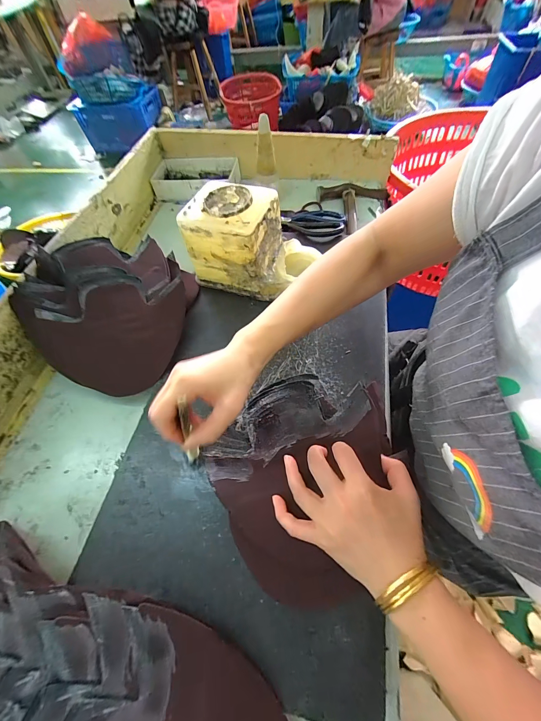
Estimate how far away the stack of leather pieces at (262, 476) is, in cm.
31.4
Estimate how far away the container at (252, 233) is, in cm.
43.6
